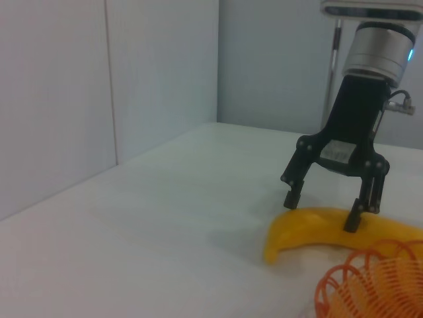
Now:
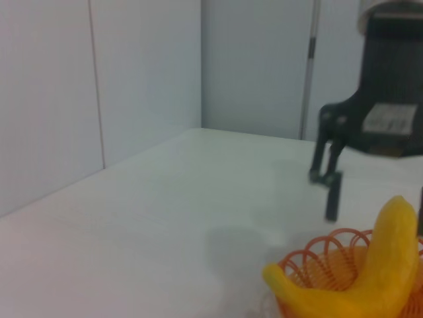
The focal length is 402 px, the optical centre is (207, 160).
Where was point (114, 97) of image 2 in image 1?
[128, 90]
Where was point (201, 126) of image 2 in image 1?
[217, 120]
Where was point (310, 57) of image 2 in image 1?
[335, 50]
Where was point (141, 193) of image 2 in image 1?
[155, 193]
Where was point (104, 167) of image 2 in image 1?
[116, 164]
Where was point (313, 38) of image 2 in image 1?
[338, 31]
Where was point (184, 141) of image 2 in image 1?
[199, 137]
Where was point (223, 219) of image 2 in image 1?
[244, 224]
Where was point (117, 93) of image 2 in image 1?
[131, 85]
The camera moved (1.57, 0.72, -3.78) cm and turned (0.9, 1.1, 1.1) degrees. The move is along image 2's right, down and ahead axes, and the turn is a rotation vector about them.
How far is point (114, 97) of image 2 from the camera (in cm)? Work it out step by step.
In image 1: (128, 90)
Lens distortion: small
Without the rotation = (128, 90) rotated by (-0.9, -1.1, -1.1) degrees = (119, 98)
Parallax in x = 119 − 114 = 5 px, too small to triangulate
Depth ≈ 67.5 cm
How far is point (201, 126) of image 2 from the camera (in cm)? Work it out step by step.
In image 1: (217, 120)
Lens distortion: small
Without the rotation = (217, 120) rotated by (-0.9, -1.1, -1.1) degrees = (209, 126)
Parallax in x = 209 − 201 = 8 px, too small to triangulate
Depth ≈ 99.9 cm
